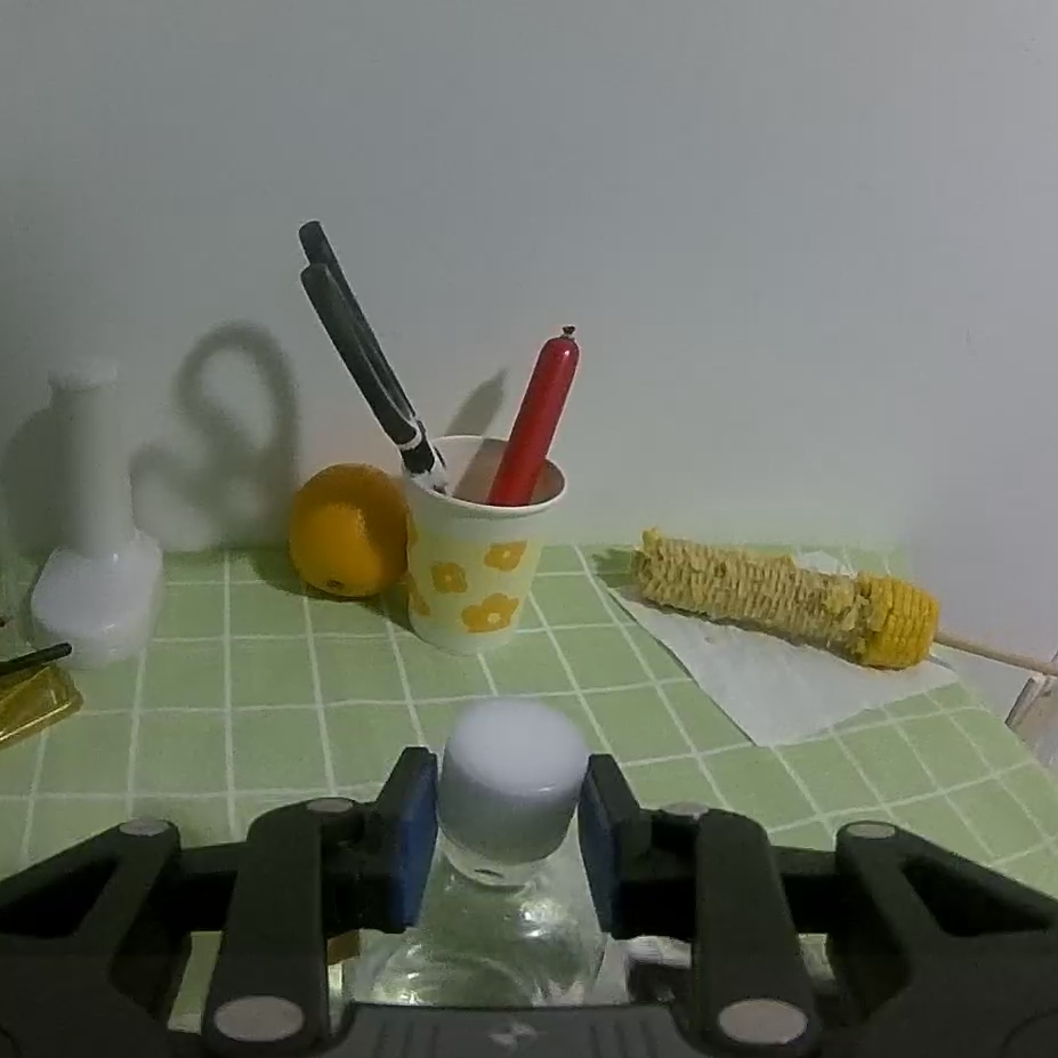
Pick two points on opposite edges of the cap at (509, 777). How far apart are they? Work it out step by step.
Actual span: about 2.9 cm
Opposite edges: (488, 859), (530, 700)
Span in pixels = sqrt((530 - 488)^2 + (859 - 700)^2) = 164 px
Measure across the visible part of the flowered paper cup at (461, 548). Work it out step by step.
Actual span: about 9.8 cm
Opposite edges: (429, 642), (499, 440)
Span in pixels = sqrt((499 - 429)^2 + (642 - 440)^2) = 214 px
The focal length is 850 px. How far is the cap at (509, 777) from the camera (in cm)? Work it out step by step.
Depth = focal length * actual span / span in pixels = 850 * 2.9 / 164 = 15.0 cm
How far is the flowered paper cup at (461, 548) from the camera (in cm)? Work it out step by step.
Depth = focal length * actual span / span in pixels = 850 * 9.8 / 214 = 38.9 cm
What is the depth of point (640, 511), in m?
0.483
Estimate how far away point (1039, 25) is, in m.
0.369
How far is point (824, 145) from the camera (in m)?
0.388
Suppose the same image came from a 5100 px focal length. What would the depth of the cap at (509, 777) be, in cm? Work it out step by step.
Depth = focal length * actual span / span in pixels = 5100 * 2.9 / 164 = 90.2 cm
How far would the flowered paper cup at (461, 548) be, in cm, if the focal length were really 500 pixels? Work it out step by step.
Depth = focal length * actual span / span in pixels = 500 * 9.8 / 214 = 22.9 cm
